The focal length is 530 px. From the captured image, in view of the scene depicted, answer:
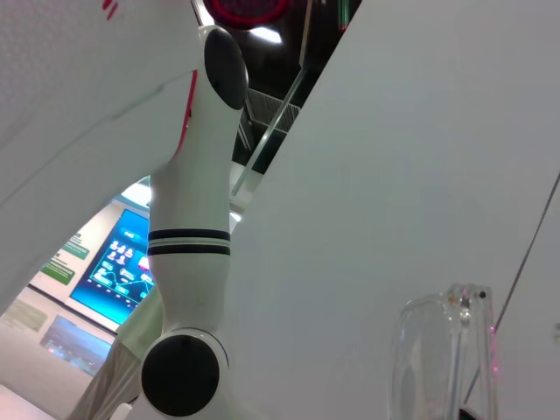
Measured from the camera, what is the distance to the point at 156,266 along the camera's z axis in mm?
405

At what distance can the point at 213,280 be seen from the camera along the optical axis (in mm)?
411

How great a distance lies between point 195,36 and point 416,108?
43.5 centimetres

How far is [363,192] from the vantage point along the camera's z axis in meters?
0.649

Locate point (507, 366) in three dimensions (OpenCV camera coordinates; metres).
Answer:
(0.239, 0.167, 0.577)

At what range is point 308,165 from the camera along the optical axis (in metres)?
0.664

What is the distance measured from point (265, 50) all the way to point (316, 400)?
2.380m

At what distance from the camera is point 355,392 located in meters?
0.583

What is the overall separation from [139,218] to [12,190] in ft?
11.970

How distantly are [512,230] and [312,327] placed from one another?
25.9cm

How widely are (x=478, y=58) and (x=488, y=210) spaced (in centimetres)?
20.9

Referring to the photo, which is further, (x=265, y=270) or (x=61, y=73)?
(x=265, y=270)

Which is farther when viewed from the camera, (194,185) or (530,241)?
(530,241)

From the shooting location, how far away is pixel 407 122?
67.4 cm

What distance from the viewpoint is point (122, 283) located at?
362.2cm

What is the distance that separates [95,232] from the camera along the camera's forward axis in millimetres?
3800

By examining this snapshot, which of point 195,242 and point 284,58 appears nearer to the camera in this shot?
point 195,242

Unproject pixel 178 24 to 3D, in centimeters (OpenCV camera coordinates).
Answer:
(-5.6, -9.8, 28.1)

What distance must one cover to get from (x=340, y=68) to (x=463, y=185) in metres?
0.221

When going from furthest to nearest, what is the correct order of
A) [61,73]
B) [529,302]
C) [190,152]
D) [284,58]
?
[284,58] → [529,302] → [190,152] → [61,73]

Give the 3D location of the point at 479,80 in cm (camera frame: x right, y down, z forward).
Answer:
(24.9, -16.8, 68.6)

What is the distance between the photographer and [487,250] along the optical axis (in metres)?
0.619

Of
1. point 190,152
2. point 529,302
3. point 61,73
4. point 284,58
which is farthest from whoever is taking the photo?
point 284,58
